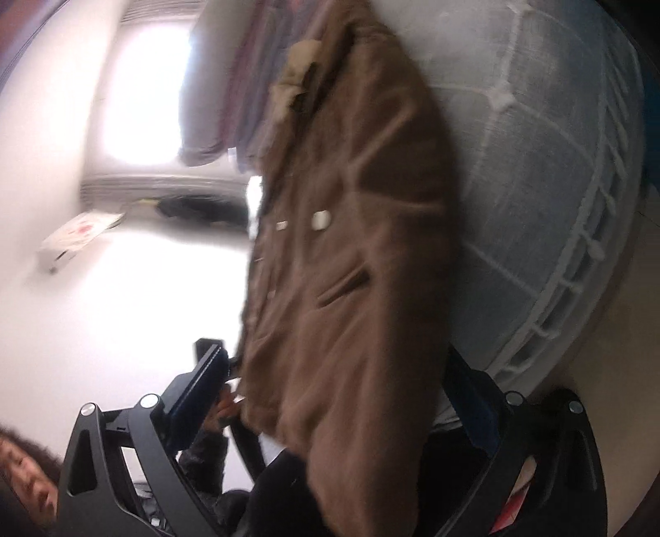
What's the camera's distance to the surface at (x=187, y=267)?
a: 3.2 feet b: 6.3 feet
b
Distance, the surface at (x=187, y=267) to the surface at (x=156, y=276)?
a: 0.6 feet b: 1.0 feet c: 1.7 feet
b
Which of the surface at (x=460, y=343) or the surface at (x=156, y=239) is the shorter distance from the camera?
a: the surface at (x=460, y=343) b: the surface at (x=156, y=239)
a
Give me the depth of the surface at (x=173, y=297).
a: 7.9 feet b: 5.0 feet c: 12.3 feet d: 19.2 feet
b
